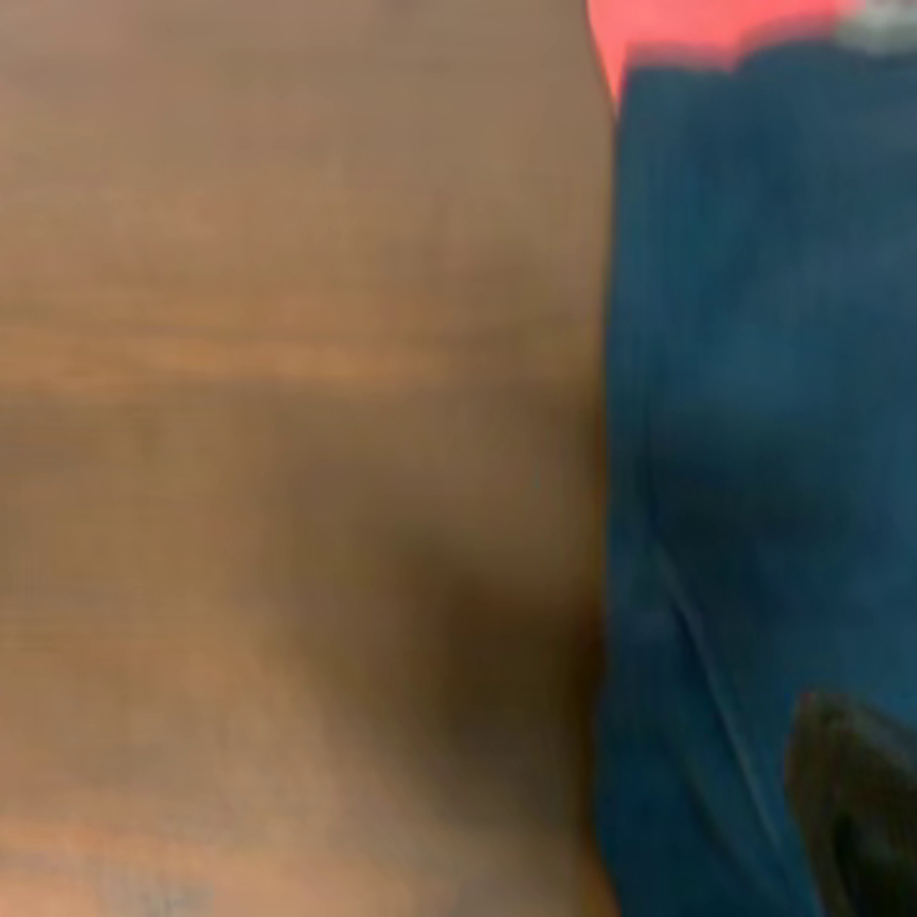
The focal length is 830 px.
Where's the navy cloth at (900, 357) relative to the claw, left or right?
Right

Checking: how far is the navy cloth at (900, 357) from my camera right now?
27.2 centimeters

